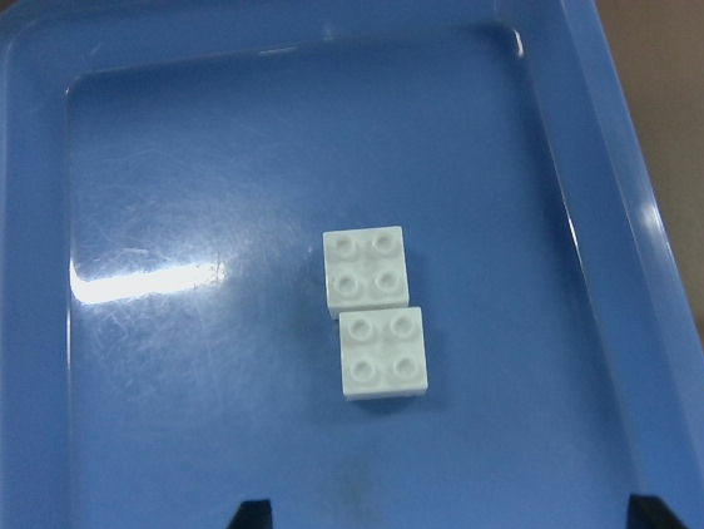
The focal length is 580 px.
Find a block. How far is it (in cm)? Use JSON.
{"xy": [382, 351], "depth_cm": 22.2}
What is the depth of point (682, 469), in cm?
20.9
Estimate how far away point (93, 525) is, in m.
0.222
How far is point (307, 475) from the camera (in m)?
0.228
